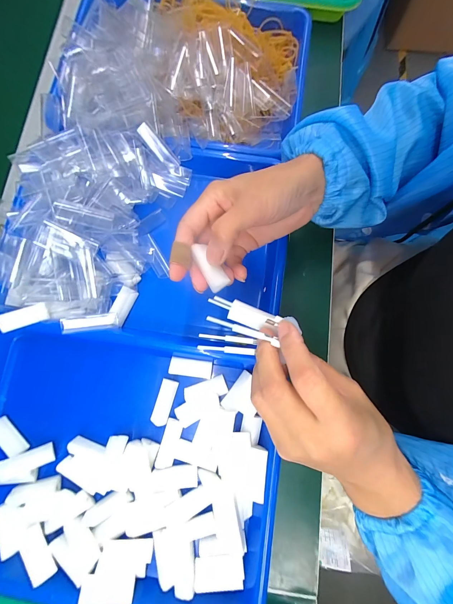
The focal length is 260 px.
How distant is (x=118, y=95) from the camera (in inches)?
11.66

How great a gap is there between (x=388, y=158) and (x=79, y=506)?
0.435m

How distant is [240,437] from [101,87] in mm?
409

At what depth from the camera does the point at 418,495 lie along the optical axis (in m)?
0.191

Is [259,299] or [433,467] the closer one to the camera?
[433,467]

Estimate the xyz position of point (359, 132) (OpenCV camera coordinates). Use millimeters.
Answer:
(110, -140, 221)

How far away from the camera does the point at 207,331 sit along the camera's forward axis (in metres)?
0.303

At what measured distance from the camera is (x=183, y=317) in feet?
1.019

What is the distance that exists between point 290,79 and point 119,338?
41.6 cm

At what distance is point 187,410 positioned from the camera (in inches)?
10.50

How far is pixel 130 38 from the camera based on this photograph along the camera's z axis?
0.959 ft

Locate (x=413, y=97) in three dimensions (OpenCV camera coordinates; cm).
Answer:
(16.4, -17.9, 23.6)

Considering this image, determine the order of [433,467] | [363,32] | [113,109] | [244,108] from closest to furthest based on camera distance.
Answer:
[433,467], [113,109], [244,108], [363,32]

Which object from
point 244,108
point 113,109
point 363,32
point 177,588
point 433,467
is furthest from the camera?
point 363,32

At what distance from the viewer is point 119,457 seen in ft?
0.848

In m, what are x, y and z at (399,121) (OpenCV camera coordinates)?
(0.157, -0.164, 0.245)

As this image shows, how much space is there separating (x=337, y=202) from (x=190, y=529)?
0.339 meters

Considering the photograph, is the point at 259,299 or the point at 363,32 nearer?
the point at 259,299

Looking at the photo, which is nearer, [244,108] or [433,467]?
[433,467]

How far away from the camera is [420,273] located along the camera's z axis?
0.256 metres

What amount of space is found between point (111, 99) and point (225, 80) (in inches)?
5.59

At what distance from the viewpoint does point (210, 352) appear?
0.880 feet

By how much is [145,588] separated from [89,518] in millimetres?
83
